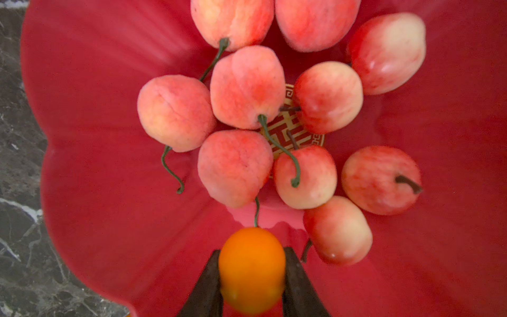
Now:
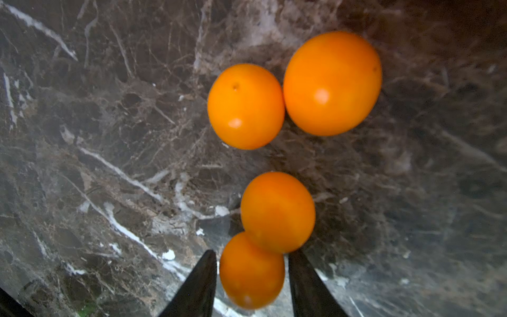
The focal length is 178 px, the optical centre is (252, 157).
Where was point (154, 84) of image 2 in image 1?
[82, 289]
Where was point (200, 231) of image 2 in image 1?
out of view
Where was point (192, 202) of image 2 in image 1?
out of view
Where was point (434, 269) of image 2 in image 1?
out of view
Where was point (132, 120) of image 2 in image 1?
[65, 309]
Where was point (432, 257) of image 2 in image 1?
out of view
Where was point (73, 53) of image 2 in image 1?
[16, 256]
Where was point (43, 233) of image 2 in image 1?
out of view
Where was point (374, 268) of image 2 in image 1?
out of view
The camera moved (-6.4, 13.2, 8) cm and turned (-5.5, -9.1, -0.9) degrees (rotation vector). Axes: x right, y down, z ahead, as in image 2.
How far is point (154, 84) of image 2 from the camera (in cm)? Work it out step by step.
In image 1: (82, 289)
Lens distortion: small, but non-square pixels can throw off triangulation
Depth ≈ 10.9 cm
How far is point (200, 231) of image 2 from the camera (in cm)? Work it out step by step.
In image 1: out of view, so can't triangulate
Depth ≈ 11.8 cm
